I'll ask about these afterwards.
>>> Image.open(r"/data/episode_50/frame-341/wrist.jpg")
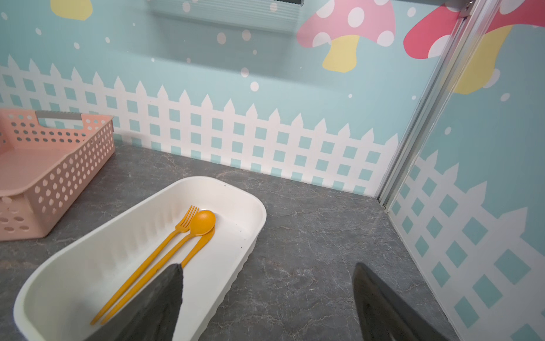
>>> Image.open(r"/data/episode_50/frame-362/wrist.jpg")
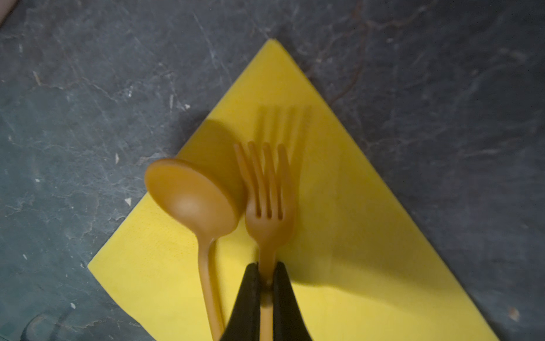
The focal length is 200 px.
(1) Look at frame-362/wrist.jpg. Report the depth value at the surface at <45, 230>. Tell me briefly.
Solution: Approximately 5.8 inches.
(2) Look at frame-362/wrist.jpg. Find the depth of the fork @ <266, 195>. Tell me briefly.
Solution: The camera is 3.2 inches from the fork @ <266, 195>.
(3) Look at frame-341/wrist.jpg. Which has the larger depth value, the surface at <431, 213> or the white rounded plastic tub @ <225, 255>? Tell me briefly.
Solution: It's the surface at <431, 213>.
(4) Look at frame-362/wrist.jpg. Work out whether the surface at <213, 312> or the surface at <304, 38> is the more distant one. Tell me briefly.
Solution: The surface at <213, 312> is more distant.
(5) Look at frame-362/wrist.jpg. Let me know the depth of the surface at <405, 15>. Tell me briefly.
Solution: 2.1 inches or so.
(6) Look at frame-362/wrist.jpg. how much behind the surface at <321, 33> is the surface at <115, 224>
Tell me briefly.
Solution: The surface at <115, 224> is farther by 2.4 inches.
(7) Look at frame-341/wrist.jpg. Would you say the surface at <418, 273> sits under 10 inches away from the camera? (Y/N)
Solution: N
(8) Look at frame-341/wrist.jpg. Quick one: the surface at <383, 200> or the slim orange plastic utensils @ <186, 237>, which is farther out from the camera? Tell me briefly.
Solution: The surface at <383, 200> sits farther back.
